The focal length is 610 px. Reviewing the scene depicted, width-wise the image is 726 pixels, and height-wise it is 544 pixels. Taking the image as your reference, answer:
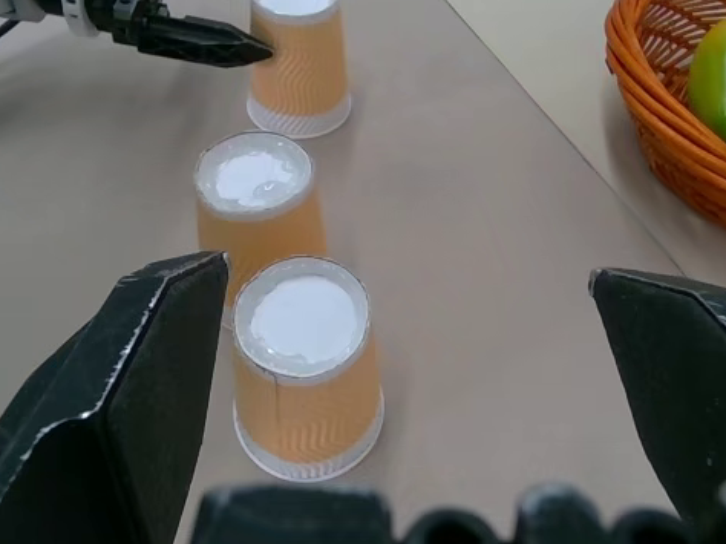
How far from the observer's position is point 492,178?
385mm

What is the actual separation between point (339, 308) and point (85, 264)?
17.9 centimetres

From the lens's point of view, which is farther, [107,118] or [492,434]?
[107,118]

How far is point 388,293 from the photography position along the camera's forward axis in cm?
33.0

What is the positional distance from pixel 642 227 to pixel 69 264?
1.092ft

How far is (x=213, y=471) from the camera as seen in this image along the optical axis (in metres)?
0.270

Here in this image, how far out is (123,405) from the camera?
6.2 cm

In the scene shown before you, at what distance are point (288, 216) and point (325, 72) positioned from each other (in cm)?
14.8

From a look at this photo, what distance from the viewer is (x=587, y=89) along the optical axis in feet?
1.459

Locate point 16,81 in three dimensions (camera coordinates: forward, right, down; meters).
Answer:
(0.409, -0.238, -0.131)

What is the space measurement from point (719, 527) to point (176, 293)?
63 mm

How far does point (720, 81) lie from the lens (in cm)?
36.1

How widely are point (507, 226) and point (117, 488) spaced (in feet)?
1.062

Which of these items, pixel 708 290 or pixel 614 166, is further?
pixel 614 166

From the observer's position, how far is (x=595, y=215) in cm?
37.1

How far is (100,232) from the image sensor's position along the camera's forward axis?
34.4 centimetres

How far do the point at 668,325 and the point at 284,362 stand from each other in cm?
15.1

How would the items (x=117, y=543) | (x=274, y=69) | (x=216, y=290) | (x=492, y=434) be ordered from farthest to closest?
1. (x=274, y=69)
2. (x=492, y=434)
3. (x=216, y=290)
4. (x=117, y=543)

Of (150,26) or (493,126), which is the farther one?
(493,126)

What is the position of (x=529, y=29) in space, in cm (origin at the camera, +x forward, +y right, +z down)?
(49.0, 13.7, -20.0)

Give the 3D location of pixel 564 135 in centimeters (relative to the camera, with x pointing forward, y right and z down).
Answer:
(41.5, 14.0, -9.5)

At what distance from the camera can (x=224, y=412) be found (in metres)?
0.286

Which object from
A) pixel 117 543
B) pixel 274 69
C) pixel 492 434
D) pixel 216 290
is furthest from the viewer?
pixel 274 69
